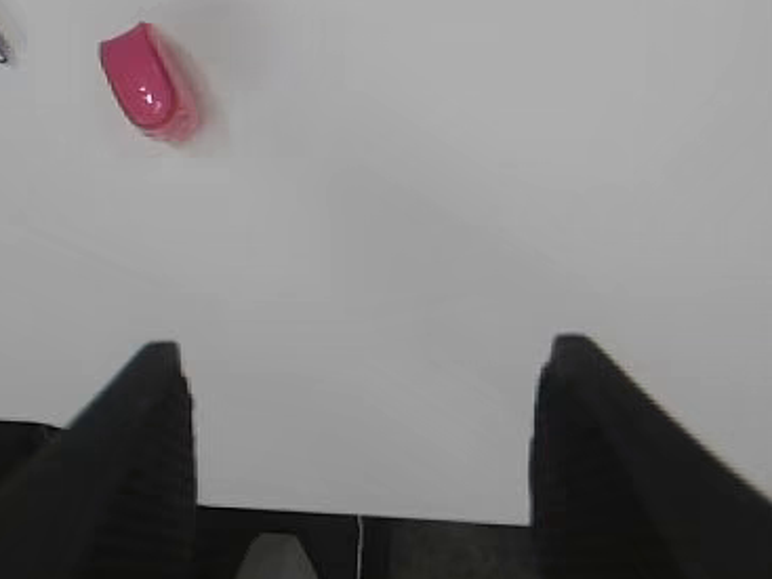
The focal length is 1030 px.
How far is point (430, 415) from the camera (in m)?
0.354
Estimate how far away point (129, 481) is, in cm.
9.0
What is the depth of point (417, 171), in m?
0.359
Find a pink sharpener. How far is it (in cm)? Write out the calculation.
Location: (150, 87)
Edge pixels: (124, 35), (178, 142)
Apparent size = √((178 - 124)² + (142 - 35)²) = 120 px
True size ≈ 4.0 cm
Depth = focal length · true size / apparent size = 1030 · 4.0 / 120 = 34.3 cm
